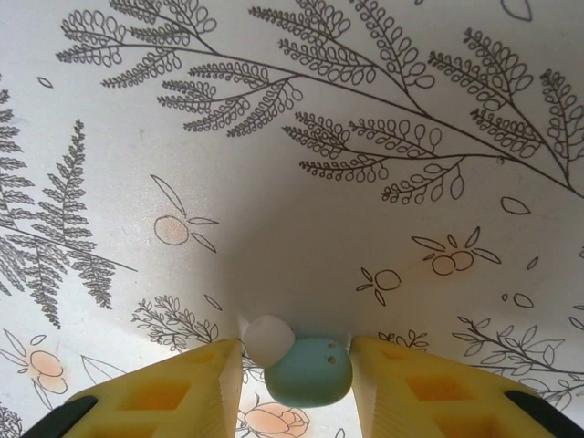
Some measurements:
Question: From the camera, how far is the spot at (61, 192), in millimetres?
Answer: around 85 millimetres

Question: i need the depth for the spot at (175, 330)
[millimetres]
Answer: around 97 millimetres

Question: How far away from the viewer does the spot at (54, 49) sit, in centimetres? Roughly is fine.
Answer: around 7 centimetres

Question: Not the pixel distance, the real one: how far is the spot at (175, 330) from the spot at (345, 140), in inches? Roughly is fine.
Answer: around 3 inches

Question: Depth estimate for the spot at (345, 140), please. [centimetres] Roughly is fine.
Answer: around 7 centimetres

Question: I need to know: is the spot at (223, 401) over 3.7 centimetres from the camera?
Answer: yep

